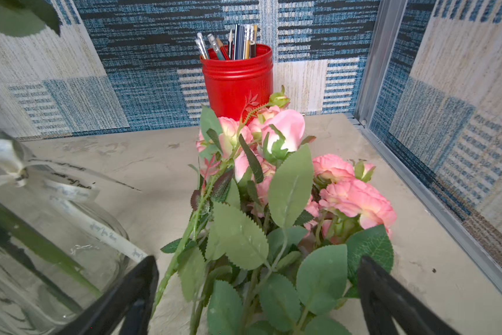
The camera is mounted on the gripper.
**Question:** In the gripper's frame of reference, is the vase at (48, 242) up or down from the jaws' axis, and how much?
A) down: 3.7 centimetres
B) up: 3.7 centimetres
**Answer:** A)

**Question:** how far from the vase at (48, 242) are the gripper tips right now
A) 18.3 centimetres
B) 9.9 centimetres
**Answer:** A)

